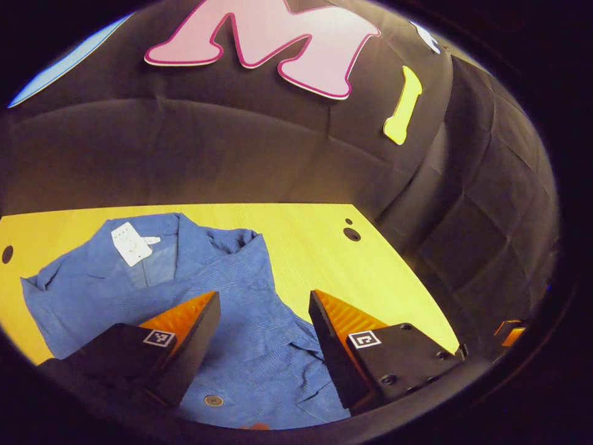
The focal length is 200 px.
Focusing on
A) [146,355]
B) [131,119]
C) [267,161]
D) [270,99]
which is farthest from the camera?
[267,161]

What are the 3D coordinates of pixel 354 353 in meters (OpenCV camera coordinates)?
(0.029, 0.065, 0.067)

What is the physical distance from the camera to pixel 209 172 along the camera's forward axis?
0.338 meters

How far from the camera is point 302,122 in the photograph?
1.039ft

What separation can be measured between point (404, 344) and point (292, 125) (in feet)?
1.200

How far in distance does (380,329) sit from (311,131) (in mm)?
360

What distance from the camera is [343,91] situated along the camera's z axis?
0.923 feet

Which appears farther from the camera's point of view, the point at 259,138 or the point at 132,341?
the point at 259,138

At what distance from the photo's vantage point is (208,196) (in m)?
0.384

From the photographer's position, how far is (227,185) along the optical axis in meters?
0.382

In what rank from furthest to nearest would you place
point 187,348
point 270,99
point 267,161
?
1. point 267,161
2. point 270,99
3. point 187,348

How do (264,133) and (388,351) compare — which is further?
(264,133)

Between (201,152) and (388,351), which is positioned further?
(201,152)

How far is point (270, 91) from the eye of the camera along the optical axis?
25.2 centimetres

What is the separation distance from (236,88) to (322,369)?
19.89 inches

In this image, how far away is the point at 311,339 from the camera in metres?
0.264

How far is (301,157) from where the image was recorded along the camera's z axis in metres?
0.382

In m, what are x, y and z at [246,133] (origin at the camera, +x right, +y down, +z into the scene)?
(-0.081, -0.179, 0.306)

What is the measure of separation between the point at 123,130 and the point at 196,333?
1.071ft

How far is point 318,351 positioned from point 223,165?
404 mm

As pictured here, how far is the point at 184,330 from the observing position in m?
0.077

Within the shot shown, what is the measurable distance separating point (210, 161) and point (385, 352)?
37.5cm

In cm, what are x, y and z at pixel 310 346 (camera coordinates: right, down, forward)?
(3.0, 21.6, 25.1)
